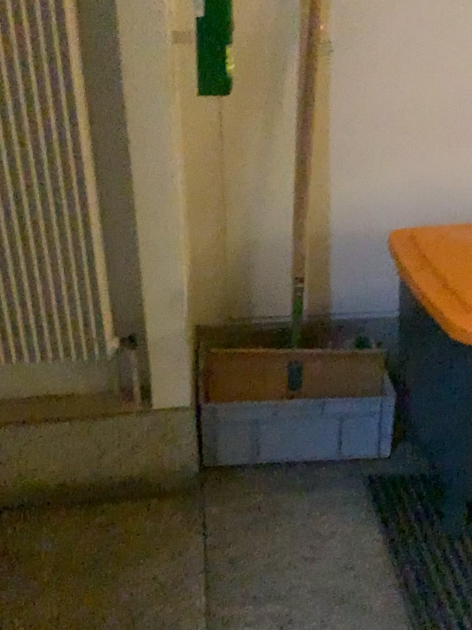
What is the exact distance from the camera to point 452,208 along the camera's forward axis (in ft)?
7.96

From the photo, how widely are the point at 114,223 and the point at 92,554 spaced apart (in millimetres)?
864

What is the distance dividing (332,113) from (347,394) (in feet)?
2.74

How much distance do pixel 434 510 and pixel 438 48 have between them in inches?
52.0

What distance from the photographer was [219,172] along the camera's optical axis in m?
2.37

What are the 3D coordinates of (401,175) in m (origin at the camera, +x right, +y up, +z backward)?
(0.52, 0.43, -2.38)

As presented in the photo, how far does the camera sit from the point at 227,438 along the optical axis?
232 cm

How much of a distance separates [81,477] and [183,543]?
1.19ft

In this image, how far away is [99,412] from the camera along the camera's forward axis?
2.19 metres

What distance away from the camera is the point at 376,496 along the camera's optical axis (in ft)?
7.31

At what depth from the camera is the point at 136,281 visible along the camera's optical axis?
79.8 inches

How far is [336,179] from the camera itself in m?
2.37

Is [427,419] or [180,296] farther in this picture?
[180,296]

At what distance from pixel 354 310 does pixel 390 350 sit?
0.32m

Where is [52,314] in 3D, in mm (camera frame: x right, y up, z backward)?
(-477, 2, -2042)

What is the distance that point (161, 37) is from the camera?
1793 mm

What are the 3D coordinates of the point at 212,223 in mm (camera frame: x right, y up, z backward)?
(-73, 290, -2449)

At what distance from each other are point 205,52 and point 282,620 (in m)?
1.38

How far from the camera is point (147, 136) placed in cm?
181
